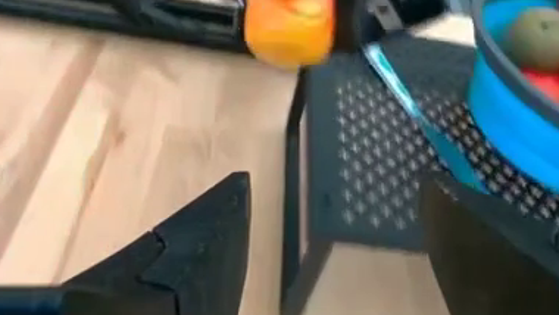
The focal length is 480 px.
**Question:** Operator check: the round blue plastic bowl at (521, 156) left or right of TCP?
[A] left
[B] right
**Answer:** B

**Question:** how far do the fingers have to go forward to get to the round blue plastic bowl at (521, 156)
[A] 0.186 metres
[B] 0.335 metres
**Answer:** A

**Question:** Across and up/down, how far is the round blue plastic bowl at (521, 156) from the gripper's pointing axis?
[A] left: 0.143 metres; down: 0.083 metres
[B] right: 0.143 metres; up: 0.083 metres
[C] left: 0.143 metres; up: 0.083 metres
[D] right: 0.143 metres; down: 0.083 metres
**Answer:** D

